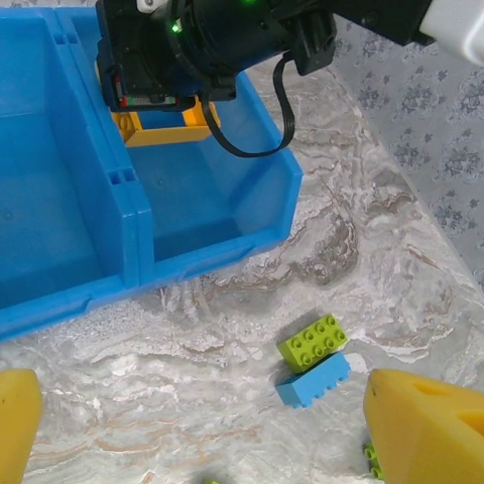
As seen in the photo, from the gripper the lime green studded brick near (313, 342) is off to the right.
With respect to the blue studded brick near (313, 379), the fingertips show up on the left side of the frame.
